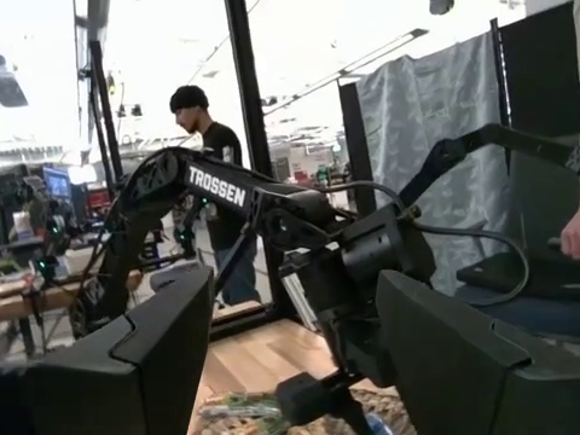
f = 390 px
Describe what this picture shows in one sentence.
Between the black jaws of a gripper, a black robot arm marked TROSSEN reaches over a wooden surface in a busy indoor workspace, with a person in a dark beanie standing behind it.

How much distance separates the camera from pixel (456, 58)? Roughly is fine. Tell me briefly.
Measured from the camera, pixel (456, 58) is 2.6 m away.

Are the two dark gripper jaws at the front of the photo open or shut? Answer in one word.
Open

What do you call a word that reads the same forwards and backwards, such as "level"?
It is called a palindrome.

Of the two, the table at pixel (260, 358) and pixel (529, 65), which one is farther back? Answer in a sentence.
Of the table at pixel (260, 358) and pixel (529, 65), the more remote from the camera is pixel (529, 65).

